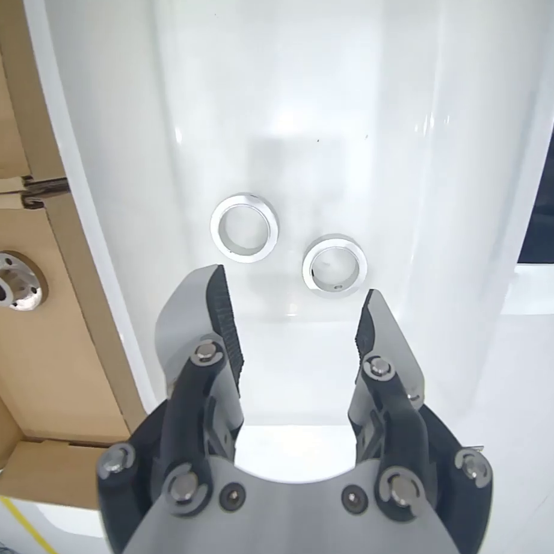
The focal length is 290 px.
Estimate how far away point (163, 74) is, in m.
0.176
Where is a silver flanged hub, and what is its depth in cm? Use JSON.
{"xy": [13, 281], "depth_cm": 22.7}
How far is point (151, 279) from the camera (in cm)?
23.8
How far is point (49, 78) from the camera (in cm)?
14.9
